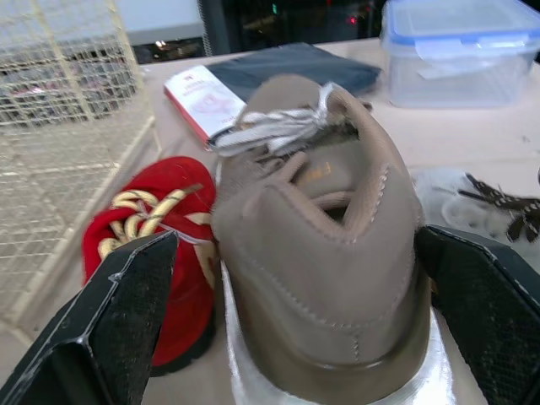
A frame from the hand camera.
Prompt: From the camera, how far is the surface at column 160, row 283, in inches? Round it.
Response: Roughly 3 in.

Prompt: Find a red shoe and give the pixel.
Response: column 148, row 206

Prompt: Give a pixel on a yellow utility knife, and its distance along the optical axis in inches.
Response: No yellow utility knife in this image.

